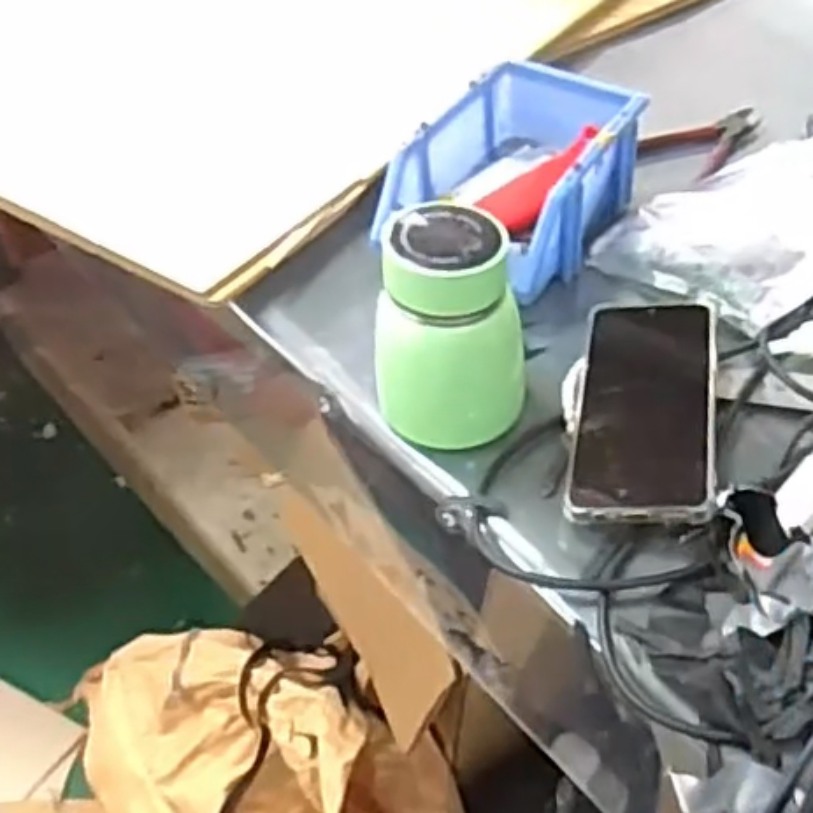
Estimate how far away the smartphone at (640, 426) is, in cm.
57.3
